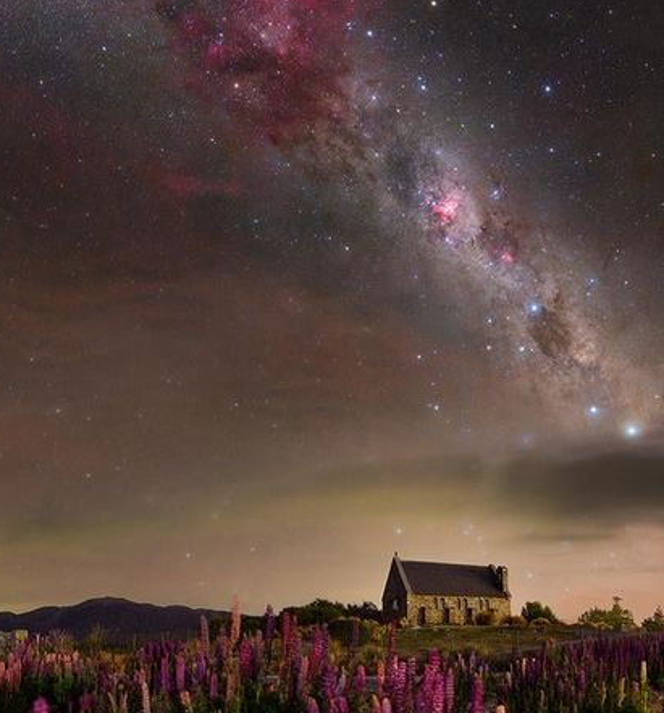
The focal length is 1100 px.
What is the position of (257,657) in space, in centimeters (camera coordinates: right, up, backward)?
(-68, -292, -1080)

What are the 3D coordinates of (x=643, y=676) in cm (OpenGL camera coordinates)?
(347, -357, -1196)

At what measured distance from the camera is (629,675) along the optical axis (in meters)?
13.6

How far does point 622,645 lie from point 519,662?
4.32 meters

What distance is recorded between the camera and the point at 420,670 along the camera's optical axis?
38.3ft

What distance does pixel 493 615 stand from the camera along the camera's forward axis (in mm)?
37081

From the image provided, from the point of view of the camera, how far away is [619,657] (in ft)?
47.6

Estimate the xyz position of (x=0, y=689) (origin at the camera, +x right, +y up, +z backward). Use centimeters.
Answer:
(-337, -345, -1184)

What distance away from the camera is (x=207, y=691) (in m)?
9.83

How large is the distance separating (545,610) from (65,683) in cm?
2610

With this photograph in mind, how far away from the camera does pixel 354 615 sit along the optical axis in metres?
30.8

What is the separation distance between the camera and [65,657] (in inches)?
527

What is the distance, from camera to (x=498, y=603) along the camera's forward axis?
164ft

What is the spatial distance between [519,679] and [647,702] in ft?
4.97

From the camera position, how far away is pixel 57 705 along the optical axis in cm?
1113
